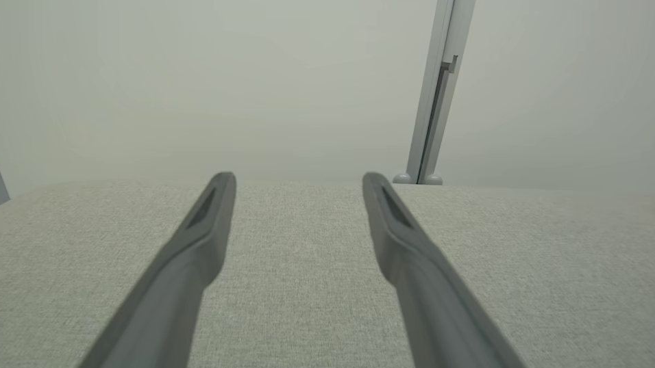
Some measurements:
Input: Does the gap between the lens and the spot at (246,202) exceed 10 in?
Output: Yes.
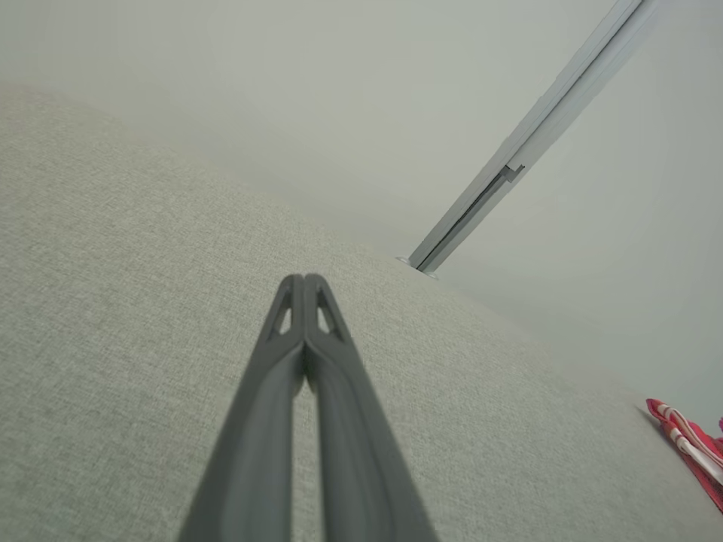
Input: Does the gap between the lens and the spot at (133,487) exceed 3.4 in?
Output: Yes.
